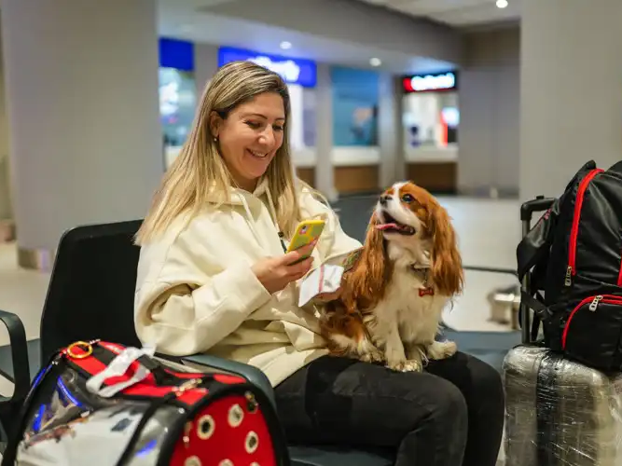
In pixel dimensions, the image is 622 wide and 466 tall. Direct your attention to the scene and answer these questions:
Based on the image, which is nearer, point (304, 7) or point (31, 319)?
point (31, 319)

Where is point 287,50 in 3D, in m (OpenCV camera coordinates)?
(-0.40, -3.15, 11.08)

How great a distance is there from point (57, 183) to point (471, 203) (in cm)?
872

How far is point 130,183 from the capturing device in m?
6.23

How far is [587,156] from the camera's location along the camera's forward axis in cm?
369

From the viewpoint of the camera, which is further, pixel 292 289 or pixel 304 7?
pixel 304 7

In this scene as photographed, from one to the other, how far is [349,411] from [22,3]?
561 cm

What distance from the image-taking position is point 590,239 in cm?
171

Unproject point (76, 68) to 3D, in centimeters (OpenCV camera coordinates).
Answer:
(-213, -149, 578)

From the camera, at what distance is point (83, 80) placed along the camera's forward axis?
5824 mm

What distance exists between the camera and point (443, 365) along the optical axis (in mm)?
1601

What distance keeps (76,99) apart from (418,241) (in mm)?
5087

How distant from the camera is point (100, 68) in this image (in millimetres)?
5886

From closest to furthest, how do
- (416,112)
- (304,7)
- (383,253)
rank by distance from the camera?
(383,253) → (304,7) → (416,112)

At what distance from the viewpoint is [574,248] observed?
1.74 metres

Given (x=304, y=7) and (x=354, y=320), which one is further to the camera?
(x=304, y=7)

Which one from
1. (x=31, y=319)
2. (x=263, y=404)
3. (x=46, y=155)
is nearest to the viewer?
(x=263, y=404)

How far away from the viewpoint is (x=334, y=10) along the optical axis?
9.56 metres

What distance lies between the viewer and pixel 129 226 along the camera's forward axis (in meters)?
1.80

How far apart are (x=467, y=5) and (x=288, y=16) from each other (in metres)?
3.13

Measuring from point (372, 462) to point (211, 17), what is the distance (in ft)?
25.3

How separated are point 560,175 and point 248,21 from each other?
575 cm

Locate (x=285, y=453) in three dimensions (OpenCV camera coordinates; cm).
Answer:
(-5, 41, 118)
